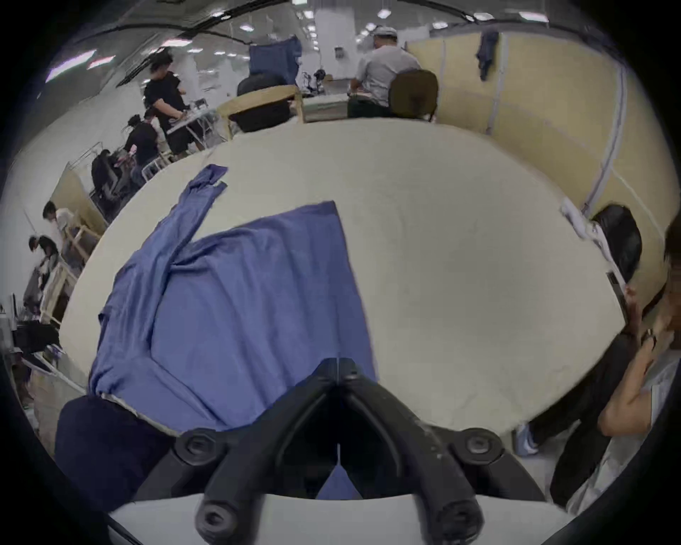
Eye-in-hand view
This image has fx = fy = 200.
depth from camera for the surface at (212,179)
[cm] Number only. 46.8
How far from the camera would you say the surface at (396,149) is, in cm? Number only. 52.9
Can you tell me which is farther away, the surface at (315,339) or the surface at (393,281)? surface at (393,281)
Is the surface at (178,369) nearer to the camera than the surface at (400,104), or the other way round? surface at (178,369)
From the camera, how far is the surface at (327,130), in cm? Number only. 69.4
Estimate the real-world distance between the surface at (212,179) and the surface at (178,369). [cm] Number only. 51.8
